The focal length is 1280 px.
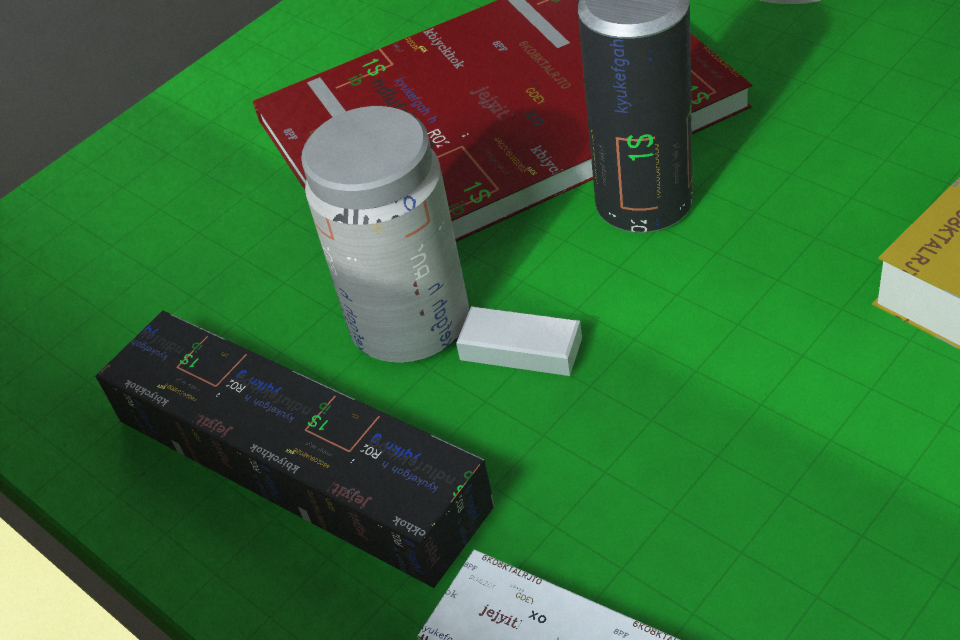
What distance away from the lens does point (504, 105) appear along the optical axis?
0.753 metres

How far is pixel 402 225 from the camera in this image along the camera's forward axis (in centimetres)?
57.7

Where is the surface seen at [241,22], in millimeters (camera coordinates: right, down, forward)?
(-217, -270, 1161)

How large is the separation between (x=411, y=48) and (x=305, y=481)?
0.346 m

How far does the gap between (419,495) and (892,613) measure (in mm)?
201

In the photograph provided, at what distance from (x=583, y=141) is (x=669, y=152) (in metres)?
0.085

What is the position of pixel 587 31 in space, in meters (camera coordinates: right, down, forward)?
(0.051, -0.136, 0.604)

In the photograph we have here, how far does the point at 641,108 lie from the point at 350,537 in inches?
9.74

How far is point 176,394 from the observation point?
0.604 meters

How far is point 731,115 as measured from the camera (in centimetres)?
74.3

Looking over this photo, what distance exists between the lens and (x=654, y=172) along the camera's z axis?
0.652 metres

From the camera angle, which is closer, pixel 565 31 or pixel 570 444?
pixel 570 444

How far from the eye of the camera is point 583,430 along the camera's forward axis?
1.984 feet

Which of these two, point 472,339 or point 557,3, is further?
point 557,3

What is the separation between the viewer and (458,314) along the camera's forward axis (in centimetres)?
64.1

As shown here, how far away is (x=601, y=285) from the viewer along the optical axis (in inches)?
26.25
